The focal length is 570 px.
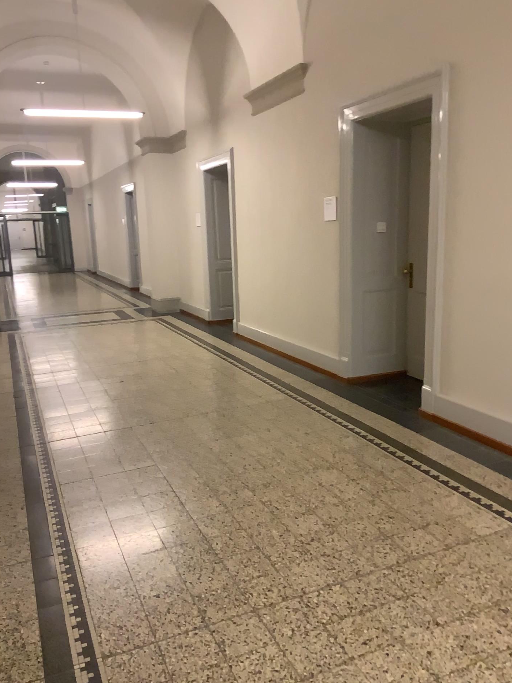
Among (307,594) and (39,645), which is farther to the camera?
(307,594)

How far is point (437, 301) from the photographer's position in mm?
4194

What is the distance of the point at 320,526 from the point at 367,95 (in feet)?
11.1

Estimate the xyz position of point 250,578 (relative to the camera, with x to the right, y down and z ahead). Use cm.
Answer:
(-2, 103, 252)

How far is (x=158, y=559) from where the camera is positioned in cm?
267

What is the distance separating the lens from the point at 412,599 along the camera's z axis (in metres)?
2.34

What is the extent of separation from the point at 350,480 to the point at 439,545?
0.78 m

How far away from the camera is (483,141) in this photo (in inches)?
143

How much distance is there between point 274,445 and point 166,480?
84 centimetres

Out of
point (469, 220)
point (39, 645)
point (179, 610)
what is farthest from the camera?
point (469, 220)

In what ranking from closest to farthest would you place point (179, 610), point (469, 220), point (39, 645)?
point (39, 645) → point (179, 610) → point (469, 220)

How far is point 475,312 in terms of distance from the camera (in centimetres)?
389

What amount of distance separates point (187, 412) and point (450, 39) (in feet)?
10.9

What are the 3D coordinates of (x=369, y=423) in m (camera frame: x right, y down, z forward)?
(0.85, 0.62, 4.31)

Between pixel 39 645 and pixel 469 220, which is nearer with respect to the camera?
pixel 39 645

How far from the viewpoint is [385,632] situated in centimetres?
217

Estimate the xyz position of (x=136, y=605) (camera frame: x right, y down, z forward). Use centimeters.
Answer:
(-49, 107, 236)

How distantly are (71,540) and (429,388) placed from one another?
2.78 meters

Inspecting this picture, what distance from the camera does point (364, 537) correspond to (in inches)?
110

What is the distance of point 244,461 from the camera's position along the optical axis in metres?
3.71

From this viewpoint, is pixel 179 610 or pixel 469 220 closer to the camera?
pixel 179 610

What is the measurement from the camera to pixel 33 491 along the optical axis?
134 inches

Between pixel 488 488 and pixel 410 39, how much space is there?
3.15 meters
